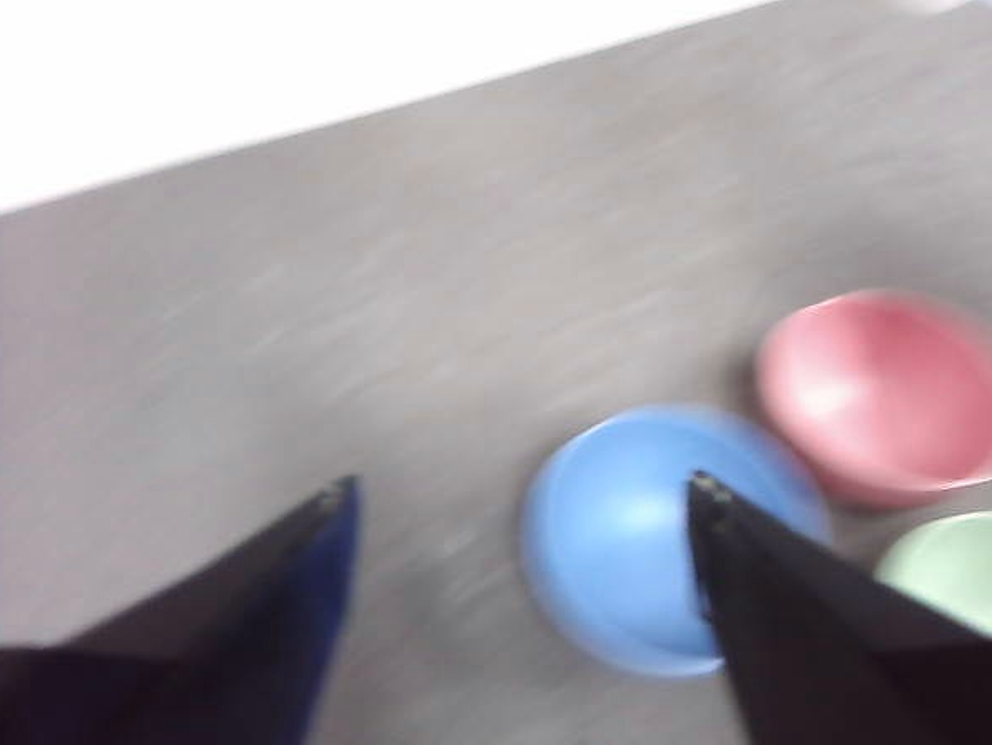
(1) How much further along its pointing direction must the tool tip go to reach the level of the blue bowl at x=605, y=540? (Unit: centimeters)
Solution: 28.5 centimeters
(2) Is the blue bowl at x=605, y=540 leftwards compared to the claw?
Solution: nope
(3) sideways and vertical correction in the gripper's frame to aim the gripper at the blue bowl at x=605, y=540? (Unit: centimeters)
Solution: right 5.1 centimeters, down 20.7 centimeters
